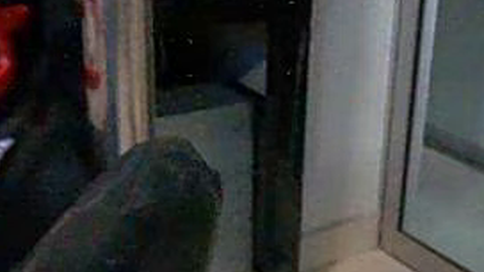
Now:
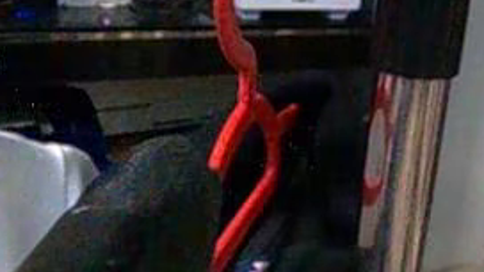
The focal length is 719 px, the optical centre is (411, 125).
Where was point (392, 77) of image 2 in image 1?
moved
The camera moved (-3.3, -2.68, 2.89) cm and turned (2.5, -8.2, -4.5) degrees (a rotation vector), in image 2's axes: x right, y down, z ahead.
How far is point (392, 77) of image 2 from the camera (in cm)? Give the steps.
Same point in image 1: it moved, so can't triangulate
Depth ≈ 19.4 cm
